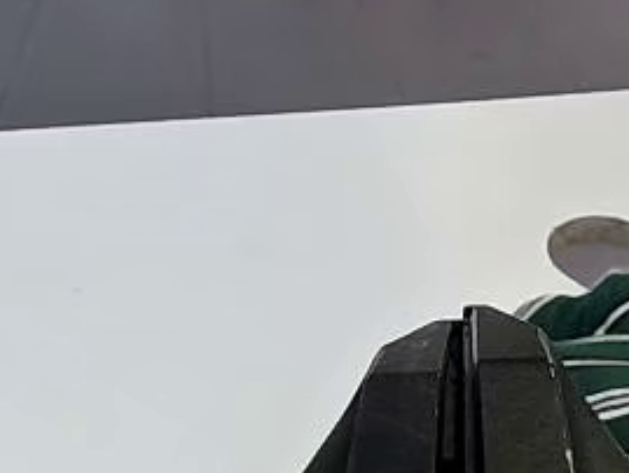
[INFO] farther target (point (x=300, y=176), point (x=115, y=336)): point (x=300, y=176)
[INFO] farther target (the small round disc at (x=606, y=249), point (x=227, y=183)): point (x=227, y=183)
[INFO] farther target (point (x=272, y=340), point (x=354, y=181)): point (x=354, y=181)
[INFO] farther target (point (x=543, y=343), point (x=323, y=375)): point (x=323, y=375)
